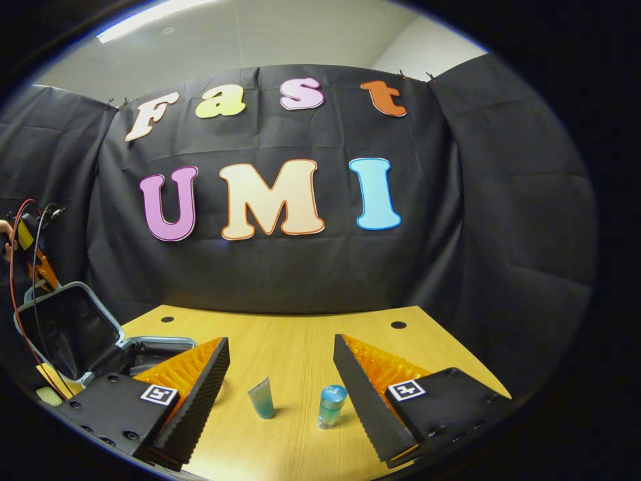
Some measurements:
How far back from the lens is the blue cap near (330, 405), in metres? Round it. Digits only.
0.22

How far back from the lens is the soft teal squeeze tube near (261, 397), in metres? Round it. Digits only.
0.26

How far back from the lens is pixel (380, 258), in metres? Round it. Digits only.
0.81

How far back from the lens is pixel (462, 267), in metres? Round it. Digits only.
0.87

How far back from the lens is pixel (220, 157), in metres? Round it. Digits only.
0.76

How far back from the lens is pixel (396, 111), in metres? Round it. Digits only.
0.87

